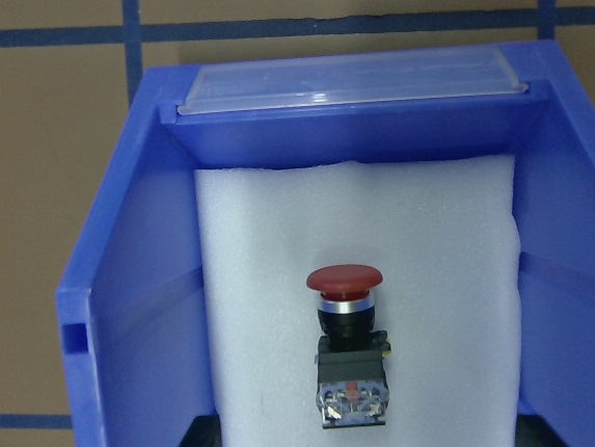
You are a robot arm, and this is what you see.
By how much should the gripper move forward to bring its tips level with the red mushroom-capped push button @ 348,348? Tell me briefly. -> It's 0.080 m.
